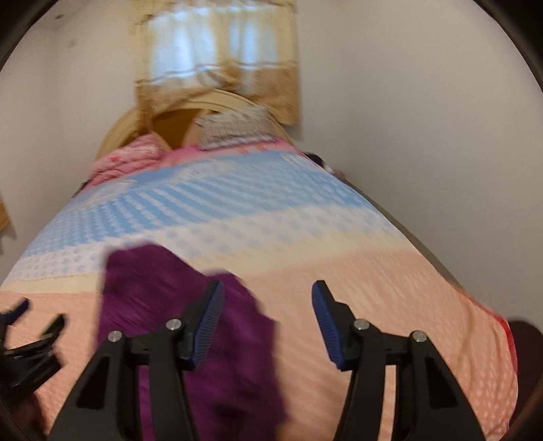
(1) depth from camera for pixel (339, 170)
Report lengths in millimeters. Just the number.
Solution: 2034
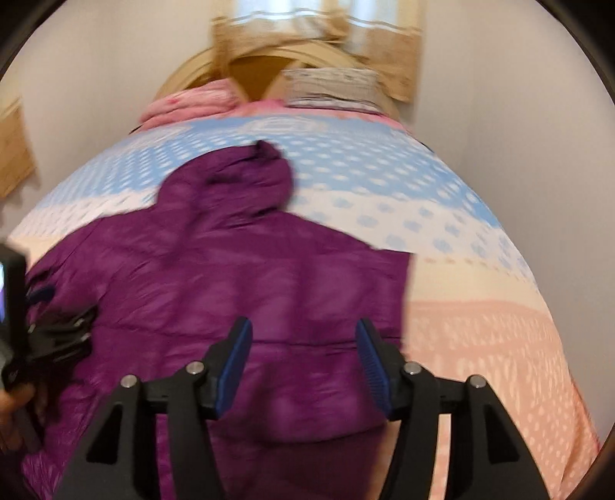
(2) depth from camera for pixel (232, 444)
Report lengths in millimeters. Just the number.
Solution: 127
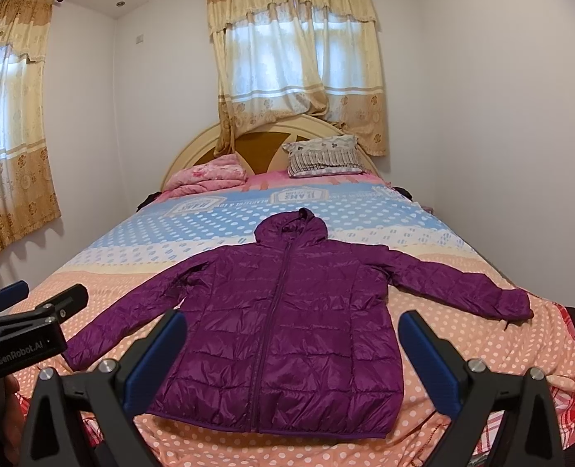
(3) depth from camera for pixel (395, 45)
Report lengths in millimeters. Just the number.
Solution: 1644
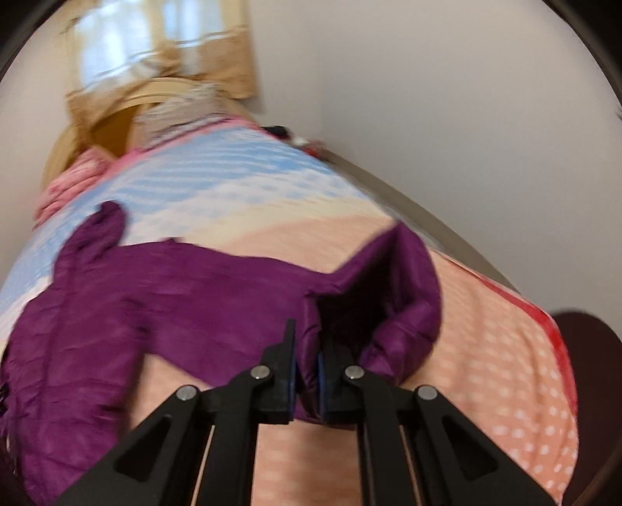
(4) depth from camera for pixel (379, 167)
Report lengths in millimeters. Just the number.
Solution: 1459
